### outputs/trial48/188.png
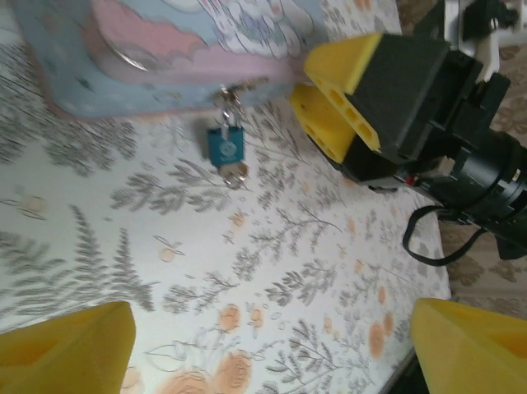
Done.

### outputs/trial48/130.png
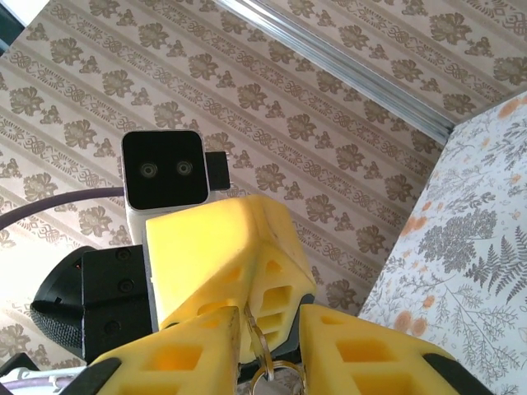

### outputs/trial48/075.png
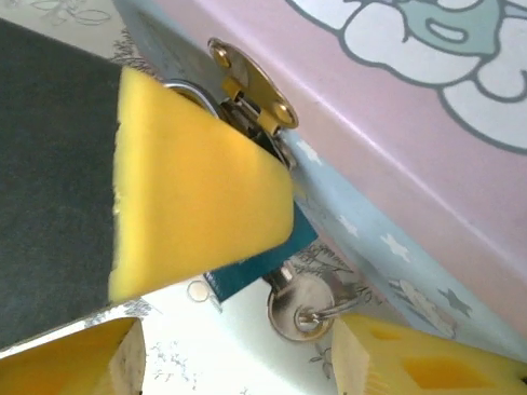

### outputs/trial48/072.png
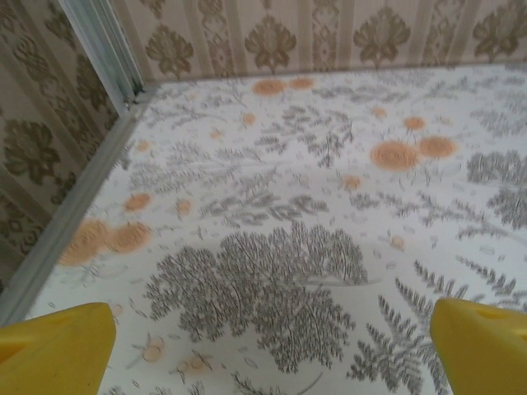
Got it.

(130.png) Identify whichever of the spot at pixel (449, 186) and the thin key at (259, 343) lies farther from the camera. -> the spot at pixel (449, 186)
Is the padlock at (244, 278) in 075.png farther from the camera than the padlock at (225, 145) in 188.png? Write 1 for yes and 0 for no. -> 0
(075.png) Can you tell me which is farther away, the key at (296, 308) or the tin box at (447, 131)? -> the key
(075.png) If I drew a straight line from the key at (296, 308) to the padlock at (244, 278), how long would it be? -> about 68 mm
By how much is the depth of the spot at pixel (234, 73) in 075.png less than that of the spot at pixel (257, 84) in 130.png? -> 678 mm
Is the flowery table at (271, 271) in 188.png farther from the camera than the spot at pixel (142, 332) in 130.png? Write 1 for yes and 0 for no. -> 1
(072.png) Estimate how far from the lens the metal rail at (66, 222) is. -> about 302 mm
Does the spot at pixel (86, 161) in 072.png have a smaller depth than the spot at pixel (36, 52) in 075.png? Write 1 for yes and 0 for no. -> 0
